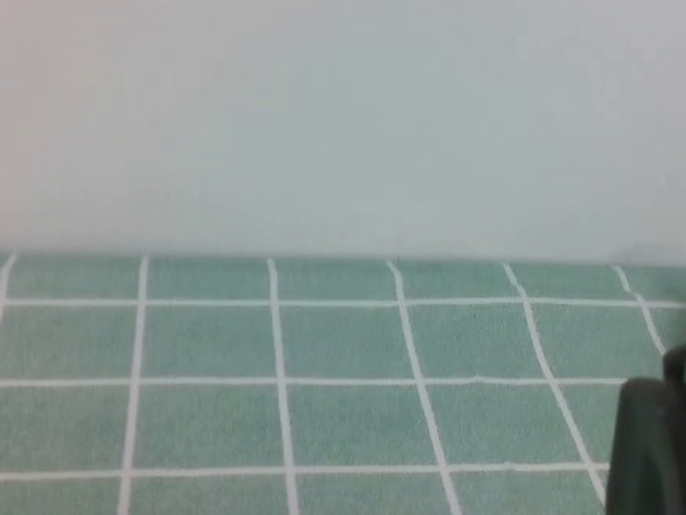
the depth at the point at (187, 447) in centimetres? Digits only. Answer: 30.6
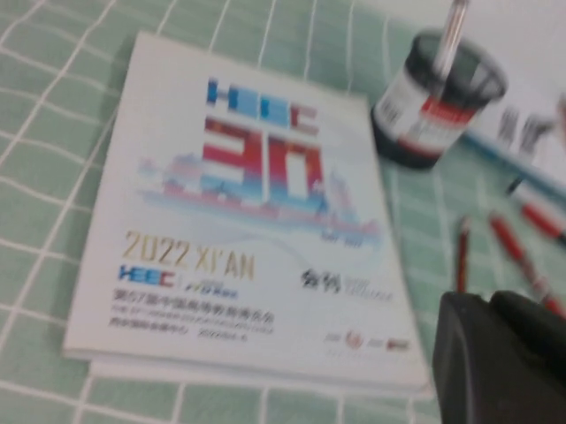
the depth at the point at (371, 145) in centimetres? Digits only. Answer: 47.8
